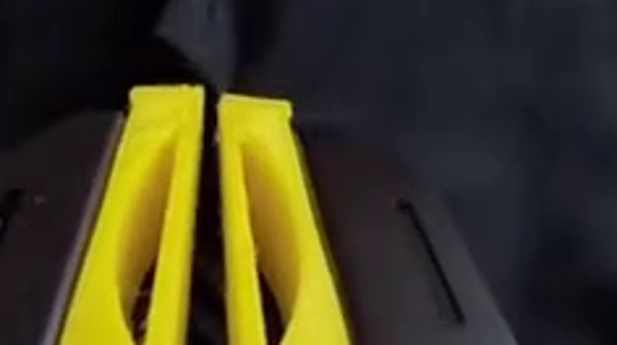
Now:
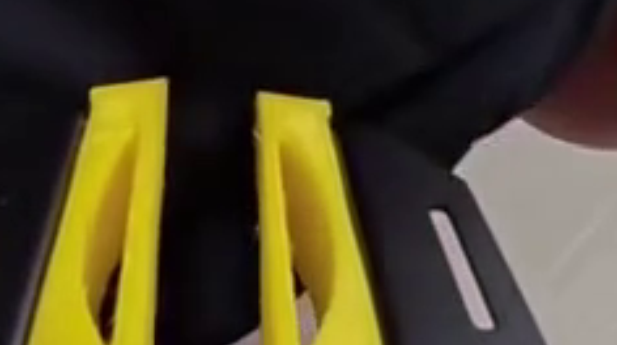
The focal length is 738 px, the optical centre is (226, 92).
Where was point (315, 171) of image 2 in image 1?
moved
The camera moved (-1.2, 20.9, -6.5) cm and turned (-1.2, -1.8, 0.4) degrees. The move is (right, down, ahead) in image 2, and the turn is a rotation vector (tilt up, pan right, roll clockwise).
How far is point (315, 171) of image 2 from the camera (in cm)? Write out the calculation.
Same point in image 1: it moved, so can't triangulate
Depth by eye ≈ 10.5 cm
